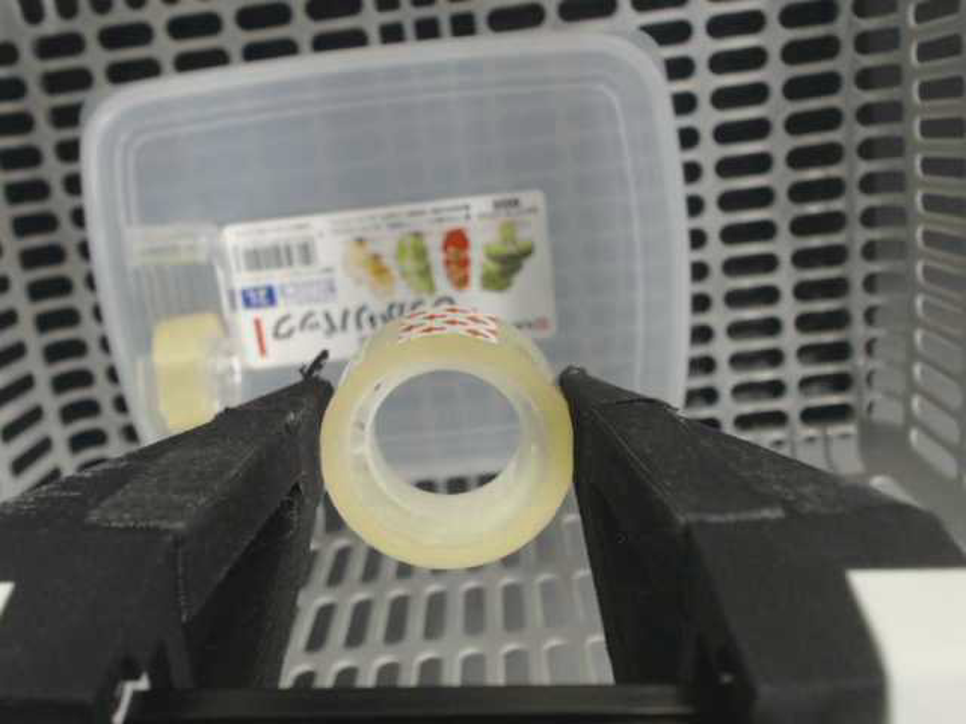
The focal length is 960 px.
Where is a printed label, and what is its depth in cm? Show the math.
Pixel: (396, 278)
Edge pixels: (222, 300), (550, 260)
Size in the image = sqrt((550 - 222)**2 + (300 - 260)**2) = 330 px
Actual size ~ 11.7 cm
Distance = focal length * actual size / size in the image = 960 * 11.7 / 330 = 34.0 cm
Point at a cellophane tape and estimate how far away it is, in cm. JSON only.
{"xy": [449, 441], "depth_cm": 35.6}
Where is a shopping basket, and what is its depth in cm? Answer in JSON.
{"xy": [815, 227], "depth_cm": 41.2}
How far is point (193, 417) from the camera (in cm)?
32.0
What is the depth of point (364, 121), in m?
0.330
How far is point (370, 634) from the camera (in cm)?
37.7
